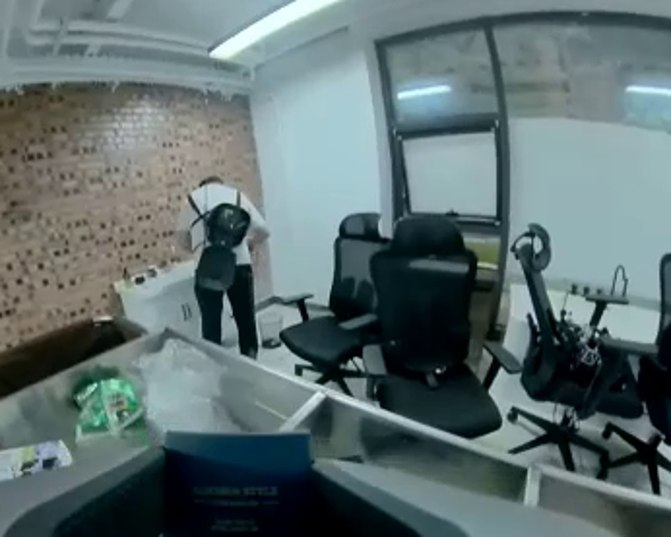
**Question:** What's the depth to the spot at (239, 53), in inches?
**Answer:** I'd say 90.5 in.

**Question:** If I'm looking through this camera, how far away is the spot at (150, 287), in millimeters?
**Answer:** Depth: 1879 mm.

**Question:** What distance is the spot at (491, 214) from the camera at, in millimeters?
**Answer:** About 2436 mm.

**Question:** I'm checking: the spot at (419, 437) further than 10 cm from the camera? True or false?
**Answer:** true

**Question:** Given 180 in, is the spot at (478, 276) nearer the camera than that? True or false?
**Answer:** true

